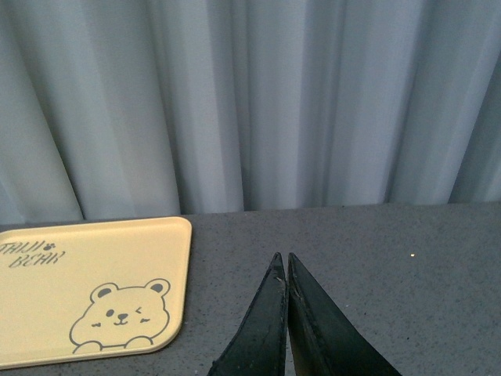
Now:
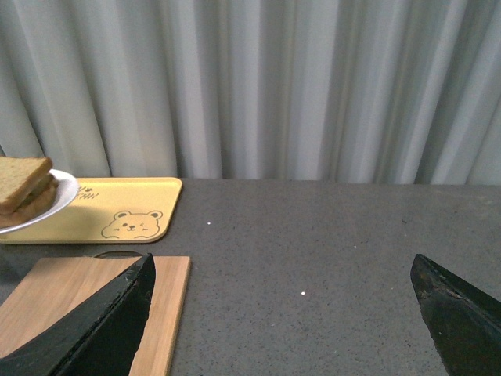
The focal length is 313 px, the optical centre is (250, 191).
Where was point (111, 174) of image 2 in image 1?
[83, 216]
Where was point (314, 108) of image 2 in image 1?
[379, 104]
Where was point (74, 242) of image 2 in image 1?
[19, 363]
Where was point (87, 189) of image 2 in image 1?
[46, 246]
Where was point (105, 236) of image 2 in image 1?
[76, 342]
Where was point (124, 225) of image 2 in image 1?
[109, 313]
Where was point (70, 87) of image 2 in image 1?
[5, 91]
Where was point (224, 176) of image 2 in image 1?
[246, 207]
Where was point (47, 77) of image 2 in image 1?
out of view
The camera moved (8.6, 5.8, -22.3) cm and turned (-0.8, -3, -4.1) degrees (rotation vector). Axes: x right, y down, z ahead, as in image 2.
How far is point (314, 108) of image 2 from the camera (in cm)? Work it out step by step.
Match in image 1: (379, 104)
Lens distortion: small
Without the rotation = (379, 104) rotated by (0.8, 3, 4.1) degrees = (405, 107)
Shift in x = 405 - 314 = 91 px
Pixels from centre = 405 - 250 = 155 px
Depth = (focal length * move right - pixels from centre * move ahead) / shift = (313 * 8.6 - 155 * (-22.3)) / 91 = (2691.8 - (-3456.5)) / 91 = 6148.3 / 91 = 67.6 cm
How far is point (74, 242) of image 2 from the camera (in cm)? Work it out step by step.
Match in image 1: (19, 363)
Lens distortion: small
Without the rotation = (19, 363) rotated by (0.8, 3, 4.1) degrees = (34, 336)
Shift in y = 336 - 242 = 94 px
Pixels from centre = 336 - 191 = 145 px
Depth = (focal length * move down - pixels from centre * move ahead) / shift = (313 * 5.8 - 145 * (-22.3)) / 94 = (1815.4 - (-3233.5)) / 94 = 5048.9 / 94 = 53.7 cm
